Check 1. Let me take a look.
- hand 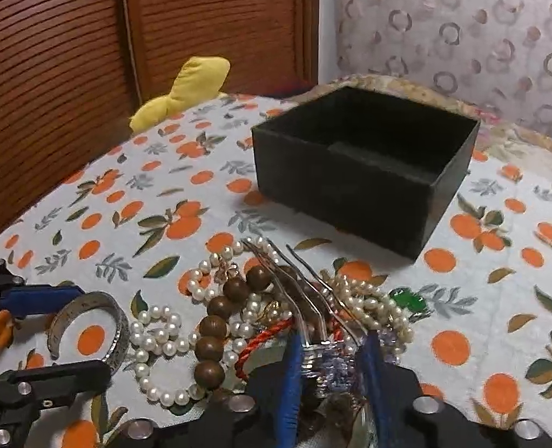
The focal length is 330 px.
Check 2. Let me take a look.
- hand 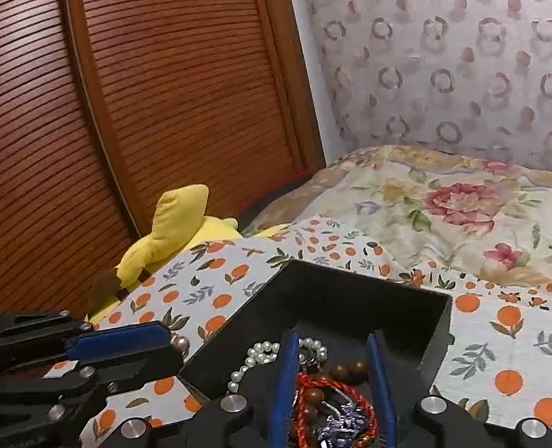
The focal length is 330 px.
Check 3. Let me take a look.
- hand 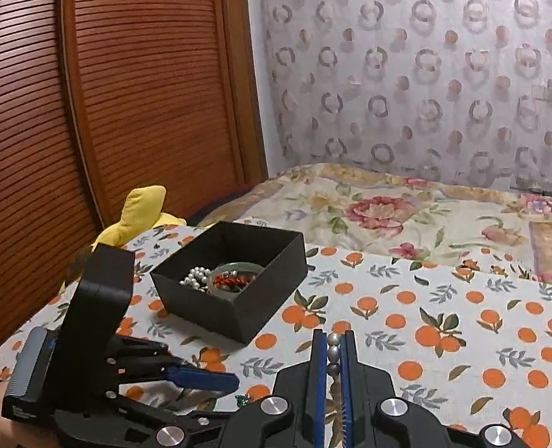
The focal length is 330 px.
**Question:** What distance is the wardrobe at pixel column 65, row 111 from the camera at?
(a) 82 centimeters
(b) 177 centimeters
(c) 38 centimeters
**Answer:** a

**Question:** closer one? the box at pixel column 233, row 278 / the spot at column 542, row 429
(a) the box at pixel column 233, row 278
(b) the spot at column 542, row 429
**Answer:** b

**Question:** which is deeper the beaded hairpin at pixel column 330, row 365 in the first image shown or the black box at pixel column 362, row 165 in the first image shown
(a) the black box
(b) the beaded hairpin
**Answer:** a

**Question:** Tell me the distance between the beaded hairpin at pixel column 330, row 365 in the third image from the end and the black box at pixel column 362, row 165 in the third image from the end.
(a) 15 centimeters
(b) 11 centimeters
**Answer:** b

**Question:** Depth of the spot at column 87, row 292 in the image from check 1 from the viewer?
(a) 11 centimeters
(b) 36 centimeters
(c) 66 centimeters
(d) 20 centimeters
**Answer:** d

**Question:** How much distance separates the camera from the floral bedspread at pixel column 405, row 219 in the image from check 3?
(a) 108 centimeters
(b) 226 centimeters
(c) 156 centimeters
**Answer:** a

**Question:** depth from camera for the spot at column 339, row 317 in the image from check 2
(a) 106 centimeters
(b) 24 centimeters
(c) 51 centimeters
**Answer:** b

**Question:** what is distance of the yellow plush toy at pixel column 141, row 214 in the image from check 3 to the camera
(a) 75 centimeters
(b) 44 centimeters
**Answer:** a

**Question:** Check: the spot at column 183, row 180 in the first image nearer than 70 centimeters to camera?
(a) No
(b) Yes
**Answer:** b

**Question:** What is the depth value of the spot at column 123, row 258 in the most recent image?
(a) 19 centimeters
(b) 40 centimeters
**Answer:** a

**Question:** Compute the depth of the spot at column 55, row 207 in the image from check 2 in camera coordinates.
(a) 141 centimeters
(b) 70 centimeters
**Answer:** b

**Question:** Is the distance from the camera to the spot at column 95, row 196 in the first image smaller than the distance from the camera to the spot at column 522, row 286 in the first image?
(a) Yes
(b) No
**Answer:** b

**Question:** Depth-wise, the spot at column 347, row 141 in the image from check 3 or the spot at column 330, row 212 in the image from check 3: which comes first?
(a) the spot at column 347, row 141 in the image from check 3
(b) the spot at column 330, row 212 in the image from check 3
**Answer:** b

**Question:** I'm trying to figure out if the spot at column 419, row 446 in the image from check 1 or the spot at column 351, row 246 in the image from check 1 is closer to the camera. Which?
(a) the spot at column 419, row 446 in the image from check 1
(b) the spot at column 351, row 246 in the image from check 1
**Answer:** a

